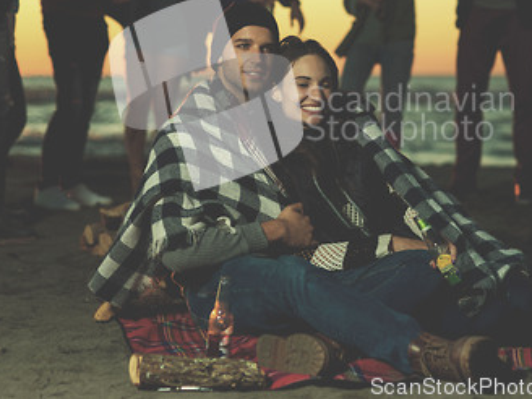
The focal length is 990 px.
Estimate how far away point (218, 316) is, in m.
3.035
